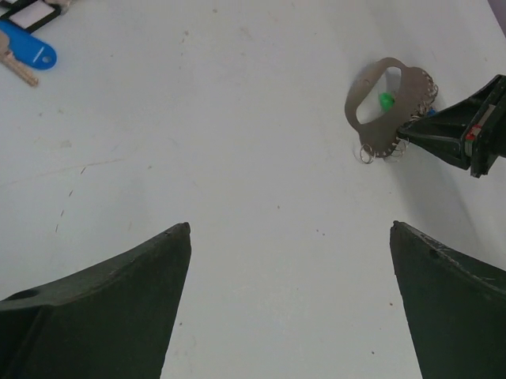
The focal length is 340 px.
Prompt: Suppose the picture is rotated 360 degrees. Which side of the gripper would the blue-tagged key @ (34, 53) then be on, left or right?
(1) right
(2) left
Response: 2

Prompt: Which way should the blue-tagged key @ (34, 53) be pushed to move it toward the nearest side edge of the photo, left or right?
(1) left
(2) right
Response: 1

